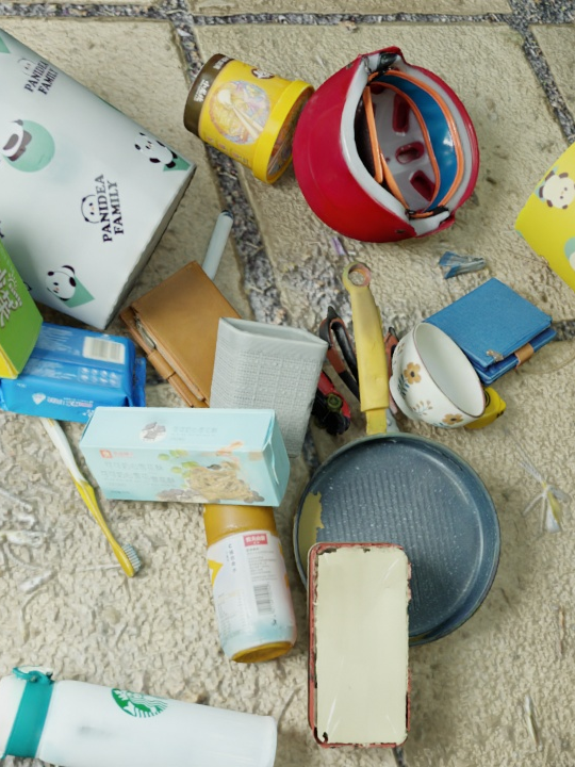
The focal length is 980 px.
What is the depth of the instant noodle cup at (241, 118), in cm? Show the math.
Edges: (187, 97), (294, 133)
Real size ≈ 12.7 cm
Apparent size = √((294 - 187)² + (133 - 97)²) = 113 px
Depth = focal length × real size / apparent size = 980 × 12.7 / 113 = 110.1 cm
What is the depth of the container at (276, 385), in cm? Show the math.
Edges: (314, 334), (288, 455)
Real size ≈ 11.6 cm
Apparent size = √((314 - 288)² + (455 - 334)²) = 124 px
Depth = focal length × real size / apparent size = 980 × 11.6 / 124 = 91.7 cm
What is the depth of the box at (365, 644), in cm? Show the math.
Edges: (358, 543), (358, 746)
Real size ≈ 17.4 cm
Apparent size = 746 - 543 = 203 px
Depth = focal length × real size / apparent size = 980 × 17.4 / 203 = 84.0 cm
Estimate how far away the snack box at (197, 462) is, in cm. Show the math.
Edges: (81, 452), (289, 459)
Real size ≈ 18.4 cm
Apparent size = √((289 - 81)² + (459 - 452)²) = 208 px
Depth = focal length × real size / apparent size = 980 × 18.4 / 208 = 86.7 cm
